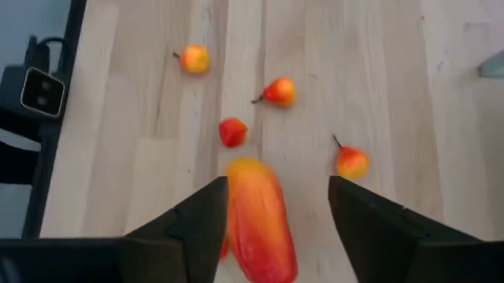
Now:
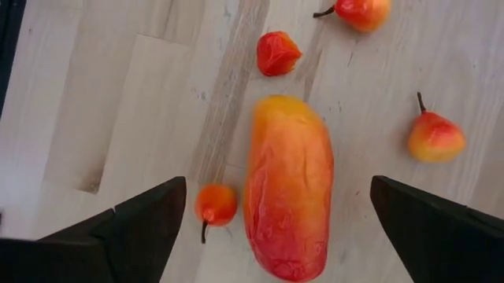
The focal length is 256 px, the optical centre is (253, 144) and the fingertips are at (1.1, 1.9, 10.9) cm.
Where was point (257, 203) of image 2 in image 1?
[237, 235]
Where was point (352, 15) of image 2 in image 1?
[273, 98]
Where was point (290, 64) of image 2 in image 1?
[243, 136]
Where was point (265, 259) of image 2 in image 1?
[251, 273]
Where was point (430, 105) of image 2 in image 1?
[343, 141]
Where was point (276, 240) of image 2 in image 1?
[255, 257]
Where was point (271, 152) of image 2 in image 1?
[239, 198]
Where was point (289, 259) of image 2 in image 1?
[267, 268]
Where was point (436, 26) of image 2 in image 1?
[331, 91]
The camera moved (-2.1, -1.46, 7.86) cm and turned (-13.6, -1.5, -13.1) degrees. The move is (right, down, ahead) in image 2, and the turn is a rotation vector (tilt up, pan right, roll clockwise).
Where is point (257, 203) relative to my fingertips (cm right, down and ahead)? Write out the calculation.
Same point in image 1: (237, 235)
Lens distortion: small
Without the rotation = (237, 235) rotated by (13.6, 1.5, 13.1) degrees = (232, 166)
Disparity in y = 166 - 203 = -37 px
Pixels from centre = 166 - 144 = 22 px
Depth = (focal length * move down - pixels from centre * move ahead) / disparity = (256 * (-1.46) - 22 * 7.86) / (-37) = (-373.76 - 172.92) / (-37) = -546.68 / (-37) = 14.8 cm
Right of the camera = (x - centre x) * depth / focal length = (257 - 253) * 14.8 / 256 = 0.2 cm
Down from the camera = (y - centre y) * depth / focal length = (203 - 144) * 14.8 / 256 = 3.4 cm
From the fingertips = (right, down, depth) - fingertips = (0.2, 3.4, 14.8) - (1.1, 1.9, 10.9) = (-0.9, 1.5, 3.9) cm
Would closing now pinch that exact spot? no
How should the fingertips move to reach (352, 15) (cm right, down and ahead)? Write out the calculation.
Same point in image 1: (273, 98)
Lens distortion: small
Without the rotation = (273, 98) rotated by (13.6, 1.5, 13.1) degrees = (299, 39)
Disparity in x = 299 - 352 = -53 px
Pixels from centre = 299 - 253 = 46 px
Depth = (focal length * move right - pixels from centre * move ahead) / disparity = (256 * (-2.1) - 46 * 7.86) / (-53) = (-537.6 - 361.56) / (-53) = -899.16 / (-53) = 17.0 cm
Right of the camera = (x - centre x) * depth / focal length = (352 - 253) * 17.0 / 256 = 6.6 cm
Down from the camera = (y - centre y) * depth / focal length = (15 - 144) * 17.0 / 256 = -8.6 cm
From the fingertips = (right, down, depth) - fingertips = (6.6, -8.6, 17.0) - (1.1, 1.9, 10.9) = (5.5, -10.5, 6.1) cm
Would closing now pinch that exact spot? no
